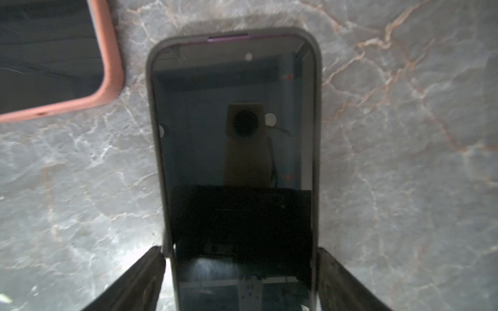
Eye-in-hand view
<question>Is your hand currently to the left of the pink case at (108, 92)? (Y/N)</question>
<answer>N</answer>
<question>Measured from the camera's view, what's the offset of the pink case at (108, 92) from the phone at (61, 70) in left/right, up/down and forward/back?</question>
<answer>right 1.8 centimetres; down 0.8 centimetres; forward 0.3 centimetres</answer>
